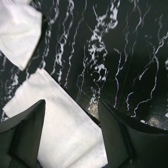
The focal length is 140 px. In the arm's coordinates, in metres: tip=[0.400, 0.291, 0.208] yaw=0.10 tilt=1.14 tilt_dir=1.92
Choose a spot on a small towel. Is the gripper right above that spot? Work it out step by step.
Small towel: at (61, 136)
Spot straight below the gripper: (112, 108)
Gap right in the image ≈ -0.130 m
Gap up in the image ≈ -0.068 m
Image right, in the arm's axes = (cos(yaw), sin(yaw)) = (cos(0.10), sin(0.10)) = (0.995, 0.100)
Image up, in the arm's axes = (-sin(yaw), cos(yaw)) = (-0.100, 0.995)
Move = gap right × image right + gap up × image up = -0.130 × (0.995, 0.100) + (-0.068) × (-0.100, 0.995) = (-0.123, -0.081) m
Goal = tip + move = (0.400, 0.291) + (-0.123, -0.081) = (0.277, 0.210) m
Distance to move = √((-0.123)² + (-0.081)²) = 0.147 m
Lined up (within 0.02 m)? 0.147 ≥ 0.02, so no
